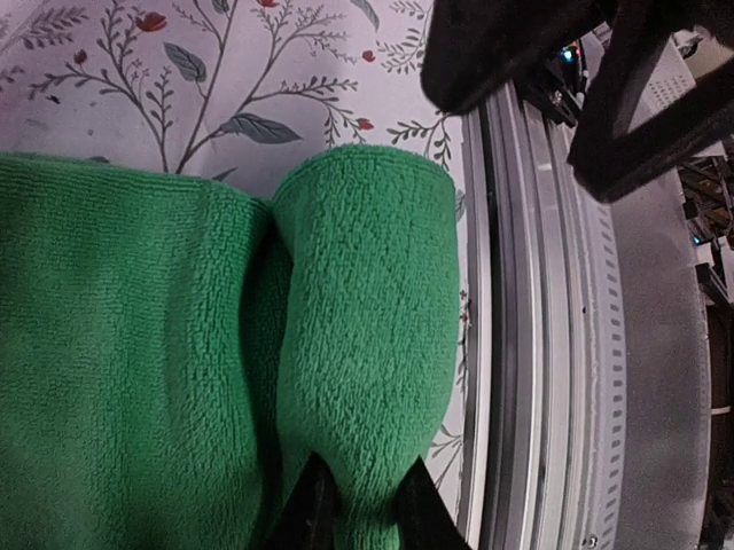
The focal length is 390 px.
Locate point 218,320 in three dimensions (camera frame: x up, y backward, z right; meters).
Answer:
(-0.012, -0.088, -0.034)

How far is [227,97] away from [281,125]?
0.076 ft

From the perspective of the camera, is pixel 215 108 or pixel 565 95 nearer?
pixel 215 108

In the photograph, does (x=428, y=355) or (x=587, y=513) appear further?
(x=587, y=513)

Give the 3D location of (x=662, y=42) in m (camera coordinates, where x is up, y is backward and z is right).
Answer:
(0.063, -0.074, 0.083)

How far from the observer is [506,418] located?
0.18 meters

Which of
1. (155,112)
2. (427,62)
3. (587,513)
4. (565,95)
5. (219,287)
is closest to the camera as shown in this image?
(427,62)

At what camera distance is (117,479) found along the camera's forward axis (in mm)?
71

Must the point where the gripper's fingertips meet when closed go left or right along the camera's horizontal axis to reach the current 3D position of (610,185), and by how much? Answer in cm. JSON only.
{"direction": "right", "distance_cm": 5.6}

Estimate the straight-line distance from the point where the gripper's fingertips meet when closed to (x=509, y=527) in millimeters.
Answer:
128

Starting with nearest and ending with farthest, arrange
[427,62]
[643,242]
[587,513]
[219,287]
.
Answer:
[427,62], [219,287], [587,513], [643,242]

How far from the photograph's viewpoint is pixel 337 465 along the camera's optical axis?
0.07 meters

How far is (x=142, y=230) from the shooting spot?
0.09 metres

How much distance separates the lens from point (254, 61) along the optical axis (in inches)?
5.43

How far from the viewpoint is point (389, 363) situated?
0.08 metres

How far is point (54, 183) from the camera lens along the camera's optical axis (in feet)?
0.25

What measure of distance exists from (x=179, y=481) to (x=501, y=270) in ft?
0.60

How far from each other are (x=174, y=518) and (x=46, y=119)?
0.12 m

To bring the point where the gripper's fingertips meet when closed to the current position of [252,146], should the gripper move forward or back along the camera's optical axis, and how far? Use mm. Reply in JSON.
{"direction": "forward", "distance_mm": 37}

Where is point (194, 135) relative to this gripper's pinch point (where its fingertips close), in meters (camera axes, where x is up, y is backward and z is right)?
(0.097, -0.026, -0.058)

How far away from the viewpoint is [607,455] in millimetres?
207

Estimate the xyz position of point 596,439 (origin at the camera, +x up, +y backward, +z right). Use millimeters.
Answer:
(-108, -202, 148)

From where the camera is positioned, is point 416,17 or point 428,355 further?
point 416,17

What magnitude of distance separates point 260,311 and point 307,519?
0.05 metres

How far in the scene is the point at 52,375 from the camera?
0.227ft

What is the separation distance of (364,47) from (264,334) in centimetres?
14.9

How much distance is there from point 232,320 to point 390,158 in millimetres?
53
